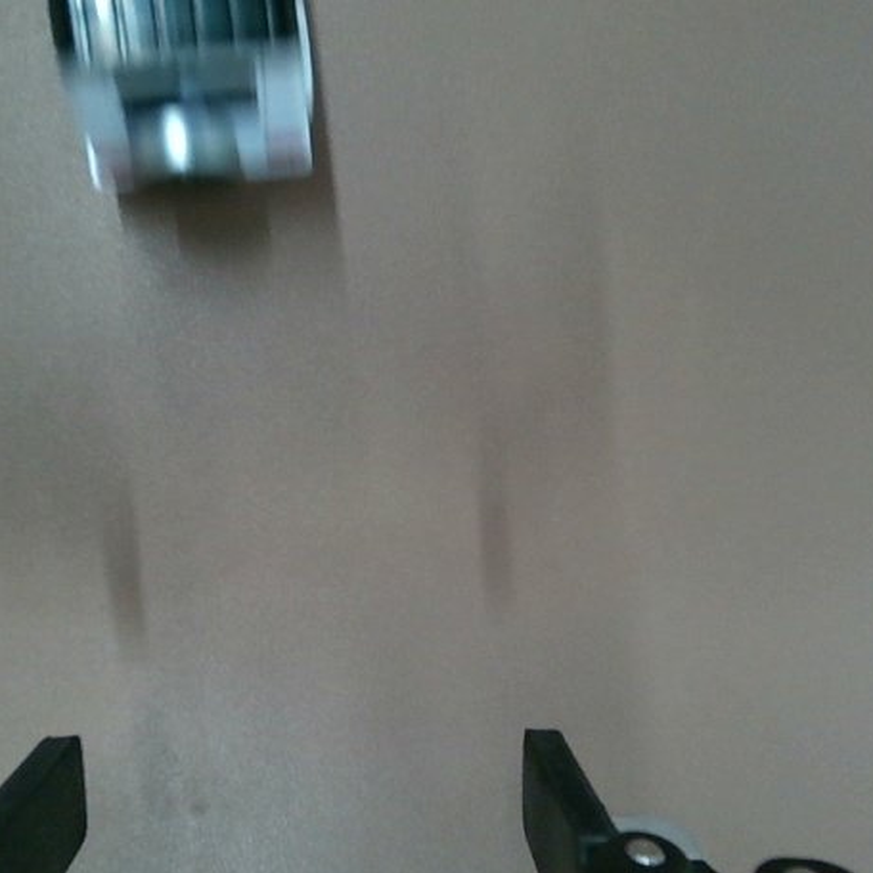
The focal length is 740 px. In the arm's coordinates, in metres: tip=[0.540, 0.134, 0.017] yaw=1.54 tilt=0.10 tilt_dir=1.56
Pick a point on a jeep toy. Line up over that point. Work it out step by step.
Jeep toy: at (196, 96)
Spot straight below the gripper: (304, 702)
Gap right in the picture ≈ -0.019 m
Gap up in the picture ≈ 0.137 m
Picture right, in the arm's axes = (cos(yaw), sin(yaw)) = (cos(1.54), sin(1.54)) = (0.031, 1.000)
Picture up, in the arm's axes = (-sin(yaw), cos(yaw)) = (-1.000, 0.031)
Move = gap right * picture right + gap up * picture up = -0.019 * (0.031, 1.000) + 0.137 * (-1.000, 0.031) = (-0.138, -0.015) m
Target = tip + move = (0.540, 0.134) + (-0.138, -0.015) = (0.402, 0.119) m
Length of the move = sqrt((-0.138)^2 + (-0.015)^2) = 0.139 m
Lined up before the move (within 0.02 m)? 0.139 >= 0.02, so no
